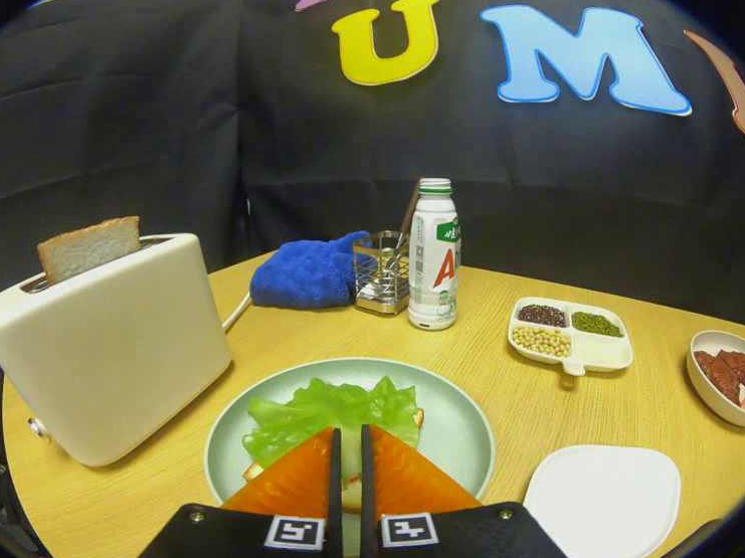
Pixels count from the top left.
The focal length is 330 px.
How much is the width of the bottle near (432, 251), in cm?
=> 6.4
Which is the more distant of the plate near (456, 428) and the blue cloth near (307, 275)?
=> blue cloth
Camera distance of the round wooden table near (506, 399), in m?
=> 0.285
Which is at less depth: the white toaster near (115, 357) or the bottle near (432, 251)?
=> white toaster
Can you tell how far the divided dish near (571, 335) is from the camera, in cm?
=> 34.7
